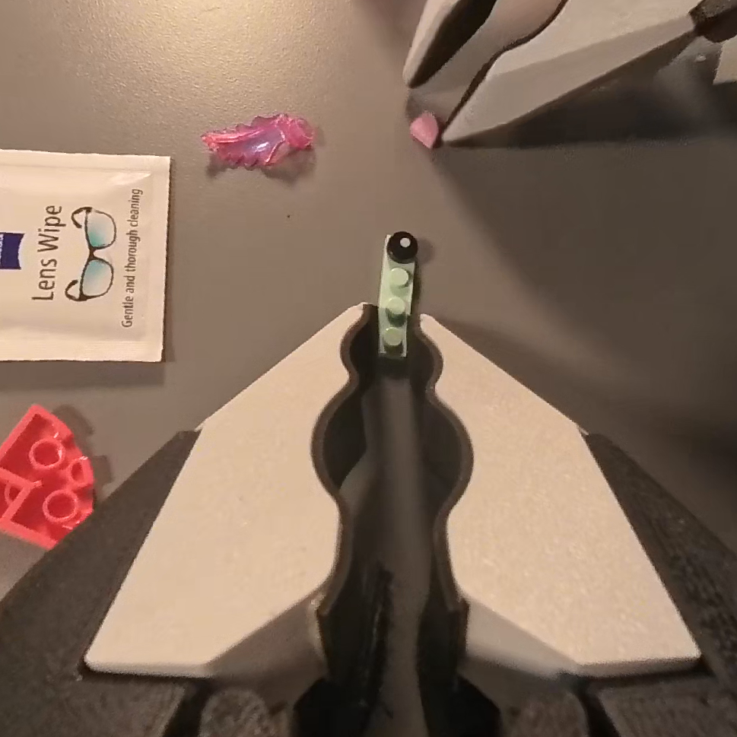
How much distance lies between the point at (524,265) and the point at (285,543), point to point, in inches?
4.5 inches

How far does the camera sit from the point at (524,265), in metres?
0.165 metres

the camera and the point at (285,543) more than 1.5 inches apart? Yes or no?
yes

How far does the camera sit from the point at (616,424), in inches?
6.1 inches

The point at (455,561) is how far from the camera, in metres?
0.074 metres

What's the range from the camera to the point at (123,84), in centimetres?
16.5 centimetres

